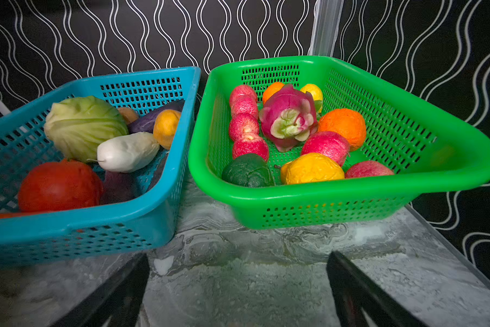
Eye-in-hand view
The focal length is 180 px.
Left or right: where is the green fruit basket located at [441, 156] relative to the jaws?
right

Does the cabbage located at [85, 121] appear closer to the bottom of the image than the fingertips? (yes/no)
no

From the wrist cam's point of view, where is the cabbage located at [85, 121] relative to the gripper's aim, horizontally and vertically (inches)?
left: 8.4 inches; up: 0.6 inches

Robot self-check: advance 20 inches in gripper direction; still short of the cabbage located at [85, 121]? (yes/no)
no

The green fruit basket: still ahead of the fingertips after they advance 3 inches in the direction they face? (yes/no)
yes

